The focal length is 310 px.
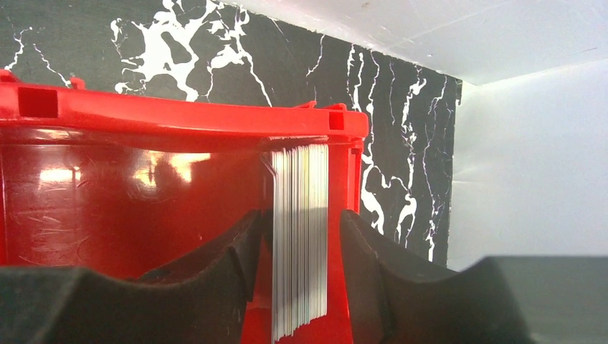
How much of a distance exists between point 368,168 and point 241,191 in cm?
11.4

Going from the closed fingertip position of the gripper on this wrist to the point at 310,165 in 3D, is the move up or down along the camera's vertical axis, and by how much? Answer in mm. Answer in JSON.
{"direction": "up", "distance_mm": 23}

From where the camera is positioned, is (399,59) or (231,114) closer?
(231,114)

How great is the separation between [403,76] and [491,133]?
0.122 m

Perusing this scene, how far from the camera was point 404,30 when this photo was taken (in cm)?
21.4

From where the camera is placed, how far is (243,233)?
109 mm

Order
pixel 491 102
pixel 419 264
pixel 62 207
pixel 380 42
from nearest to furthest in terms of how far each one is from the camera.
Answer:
pixel 419 264, pixel 62 207, pixel 380 42, pixel 491 102

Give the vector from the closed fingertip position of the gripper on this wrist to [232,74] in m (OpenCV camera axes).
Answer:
(-0.039, -0.077, 0.029)

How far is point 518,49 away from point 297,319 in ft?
0.819

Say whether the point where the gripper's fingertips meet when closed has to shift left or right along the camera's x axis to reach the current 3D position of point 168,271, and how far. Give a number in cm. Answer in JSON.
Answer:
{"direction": "left", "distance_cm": 3.2}

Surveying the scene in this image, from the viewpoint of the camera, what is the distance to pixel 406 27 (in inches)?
8.25

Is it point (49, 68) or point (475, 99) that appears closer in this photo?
point (49, 68)

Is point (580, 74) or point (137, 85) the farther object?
point (580, 74)

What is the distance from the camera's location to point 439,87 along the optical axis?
28.0 centimetres

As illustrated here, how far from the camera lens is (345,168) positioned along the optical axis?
0.474ft

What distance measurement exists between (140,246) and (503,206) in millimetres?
303

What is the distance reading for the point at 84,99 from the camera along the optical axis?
85 mm

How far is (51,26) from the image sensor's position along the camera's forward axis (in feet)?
0.440

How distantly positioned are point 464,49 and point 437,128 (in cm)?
7.0

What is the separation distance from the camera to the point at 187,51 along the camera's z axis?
0.164 m

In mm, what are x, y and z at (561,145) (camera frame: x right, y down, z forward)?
(213, -25, 254)

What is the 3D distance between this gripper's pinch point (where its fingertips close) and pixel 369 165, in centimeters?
10.6

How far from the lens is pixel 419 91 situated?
265 mm

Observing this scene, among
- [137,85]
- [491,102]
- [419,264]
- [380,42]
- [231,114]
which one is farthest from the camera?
[491,102]

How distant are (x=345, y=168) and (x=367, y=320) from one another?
75mm

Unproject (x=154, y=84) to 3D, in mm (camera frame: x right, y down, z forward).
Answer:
(-76, -46, 156)

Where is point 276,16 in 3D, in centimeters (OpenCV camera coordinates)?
(-1.7, -9.7, 19.0)
